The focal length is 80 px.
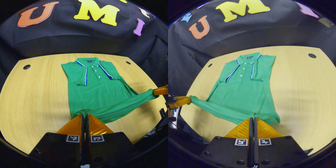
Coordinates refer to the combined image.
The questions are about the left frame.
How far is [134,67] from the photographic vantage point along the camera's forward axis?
546 millimetres

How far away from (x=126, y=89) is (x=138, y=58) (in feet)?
2.467

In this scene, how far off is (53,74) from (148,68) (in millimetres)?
1017

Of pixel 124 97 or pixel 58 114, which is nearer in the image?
pixel 58 114

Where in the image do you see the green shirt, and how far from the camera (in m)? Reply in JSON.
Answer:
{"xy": [98, 91], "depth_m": 0.304}

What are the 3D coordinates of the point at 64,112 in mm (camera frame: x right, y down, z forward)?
(-65, 108, 226)

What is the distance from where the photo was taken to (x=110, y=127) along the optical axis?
0.197 metres

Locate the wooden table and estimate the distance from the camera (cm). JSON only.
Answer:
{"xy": [35, 98], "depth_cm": 24.2}

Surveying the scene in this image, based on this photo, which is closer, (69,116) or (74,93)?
(69,116)

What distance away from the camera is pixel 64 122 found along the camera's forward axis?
0.202m

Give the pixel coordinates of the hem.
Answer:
(124, 107)

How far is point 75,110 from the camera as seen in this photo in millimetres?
234

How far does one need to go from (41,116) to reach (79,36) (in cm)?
57.2

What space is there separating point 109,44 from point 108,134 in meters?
0.677

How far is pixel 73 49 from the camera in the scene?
52.2cm

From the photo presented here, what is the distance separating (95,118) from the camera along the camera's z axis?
11.8 centimetres

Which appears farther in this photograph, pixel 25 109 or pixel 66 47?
pixel 66 47

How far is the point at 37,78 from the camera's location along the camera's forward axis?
0.314 metres

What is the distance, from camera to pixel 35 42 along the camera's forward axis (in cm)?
37.0

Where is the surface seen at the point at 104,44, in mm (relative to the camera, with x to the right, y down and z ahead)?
(171, -377, 531)
